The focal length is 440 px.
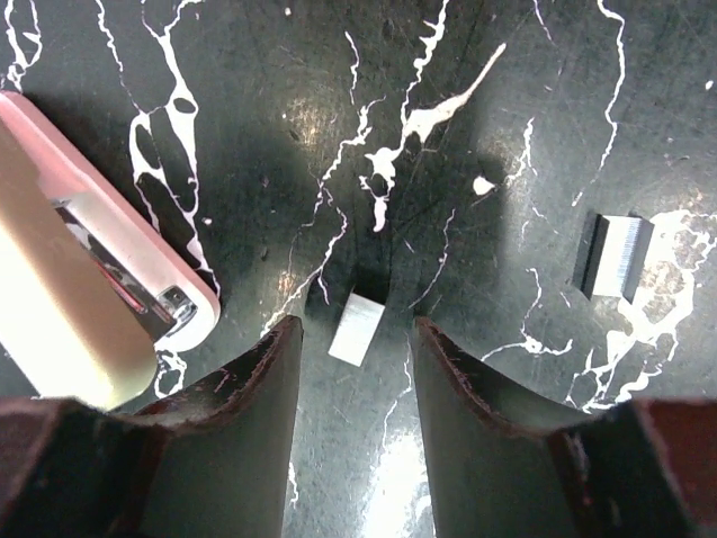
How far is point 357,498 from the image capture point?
0.608ft

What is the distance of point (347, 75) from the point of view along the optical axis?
5.15 inches

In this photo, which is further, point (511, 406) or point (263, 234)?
point (263, 234)

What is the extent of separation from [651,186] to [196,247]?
14.8cm

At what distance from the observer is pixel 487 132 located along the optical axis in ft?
0.426

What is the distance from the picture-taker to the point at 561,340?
148 mm

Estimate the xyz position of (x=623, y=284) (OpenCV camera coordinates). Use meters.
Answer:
(0.084, 0.005, 0.138)

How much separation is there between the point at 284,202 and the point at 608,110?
3.96 inches

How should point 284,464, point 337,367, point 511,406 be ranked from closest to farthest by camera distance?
point 511,406, point 284,464, point 337,367

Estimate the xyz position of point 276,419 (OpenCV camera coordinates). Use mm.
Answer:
(-19, 35, 103)

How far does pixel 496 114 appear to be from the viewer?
0.419ft

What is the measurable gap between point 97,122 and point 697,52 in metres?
0.180

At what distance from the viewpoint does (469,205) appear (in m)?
0.138

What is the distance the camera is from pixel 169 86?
5.51 inches

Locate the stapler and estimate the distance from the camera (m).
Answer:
[77, 303], 0.114 m

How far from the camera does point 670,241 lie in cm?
13.2

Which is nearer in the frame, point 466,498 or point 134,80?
point 466,498

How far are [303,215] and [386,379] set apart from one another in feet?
0.222
